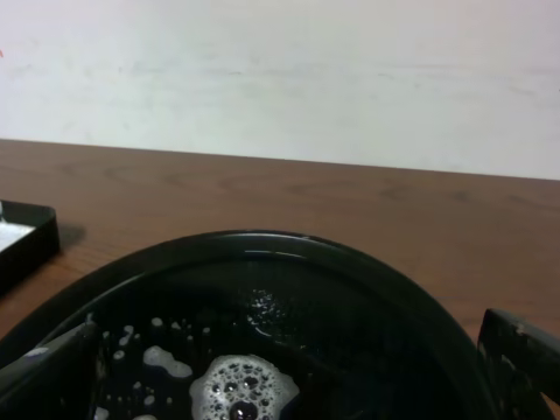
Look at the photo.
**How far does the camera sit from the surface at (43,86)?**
67cm

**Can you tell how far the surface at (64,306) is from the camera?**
32cm

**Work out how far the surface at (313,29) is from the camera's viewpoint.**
51cm

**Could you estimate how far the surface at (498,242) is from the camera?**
41cm

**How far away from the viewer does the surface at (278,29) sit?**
53cm

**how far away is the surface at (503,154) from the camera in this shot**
53cm

